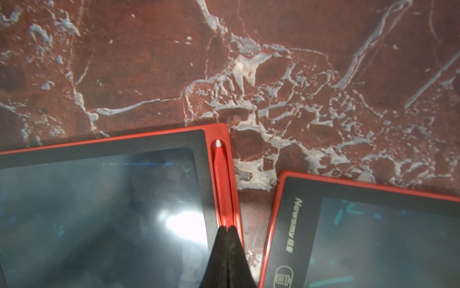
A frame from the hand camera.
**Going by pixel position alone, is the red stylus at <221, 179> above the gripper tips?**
yes

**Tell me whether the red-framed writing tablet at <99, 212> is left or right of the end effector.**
left

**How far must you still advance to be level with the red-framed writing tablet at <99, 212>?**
2.1 cm

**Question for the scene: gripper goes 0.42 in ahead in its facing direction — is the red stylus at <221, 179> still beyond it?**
yes

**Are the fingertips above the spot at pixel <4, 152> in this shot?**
no

